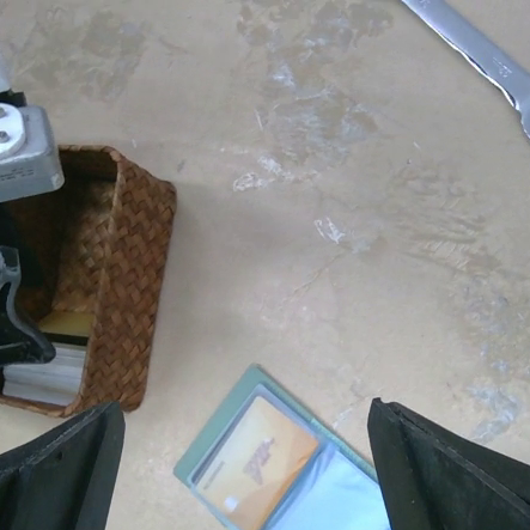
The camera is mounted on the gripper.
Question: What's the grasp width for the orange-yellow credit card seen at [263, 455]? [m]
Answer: Best guess: 0.055m.

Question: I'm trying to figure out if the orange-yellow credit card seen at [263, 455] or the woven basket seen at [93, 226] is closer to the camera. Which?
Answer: Going with the orange-yellow credit card.

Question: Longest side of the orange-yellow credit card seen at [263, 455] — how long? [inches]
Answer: Around 3.3in, longest side.

